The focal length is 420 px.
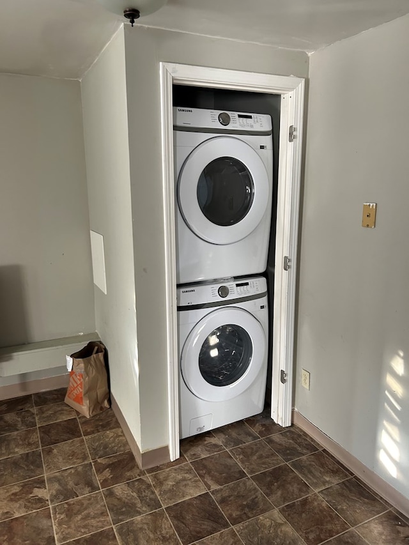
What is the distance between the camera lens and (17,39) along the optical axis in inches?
74.9

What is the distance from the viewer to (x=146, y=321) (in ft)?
6.54

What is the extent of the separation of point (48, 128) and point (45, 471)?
6.56ft

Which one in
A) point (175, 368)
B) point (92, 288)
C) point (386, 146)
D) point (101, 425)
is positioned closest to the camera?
point (386, 146)

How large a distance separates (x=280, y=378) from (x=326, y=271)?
0.69 m

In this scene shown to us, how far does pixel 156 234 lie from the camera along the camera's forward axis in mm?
1943

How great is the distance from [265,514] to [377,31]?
6.86 feet

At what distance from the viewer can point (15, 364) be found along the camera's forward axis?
2.67 meters

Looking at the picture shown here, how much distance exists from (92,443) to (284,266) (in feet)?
4.71

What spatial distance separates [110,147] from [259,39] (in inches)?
34.4

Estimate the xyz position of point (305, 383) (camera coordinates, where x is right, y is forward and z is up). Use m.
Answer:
(0.57, 2.37, -0.62)

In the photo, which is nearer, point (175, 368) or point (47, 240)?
point (175, 368)

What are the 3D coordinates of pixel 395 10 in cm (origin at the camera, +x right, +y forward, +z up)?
(72, 159, 99)

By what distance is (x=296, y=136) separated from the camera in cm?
216

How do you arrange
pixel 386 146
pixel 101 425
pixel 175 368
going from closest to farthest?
1. pixel 386 146
2. pixel 175 368
3. pixel 101 425

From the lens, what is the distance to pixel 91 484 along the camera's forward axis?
79.3 inches

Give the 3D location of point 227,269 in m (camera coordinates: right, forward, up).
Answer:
(0.13, 2.29, 0.01)

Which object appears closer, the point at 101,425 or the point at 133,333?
the point at 133,333

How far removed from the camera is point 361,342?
1968mm

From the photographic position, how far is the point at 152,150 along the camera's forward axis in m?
1.86

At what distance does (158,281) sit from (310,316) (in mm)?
865

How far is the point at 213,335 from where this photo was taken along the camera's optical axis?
2346 millimetres

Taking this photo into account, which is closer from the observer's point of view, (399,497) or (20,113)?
(399,497)
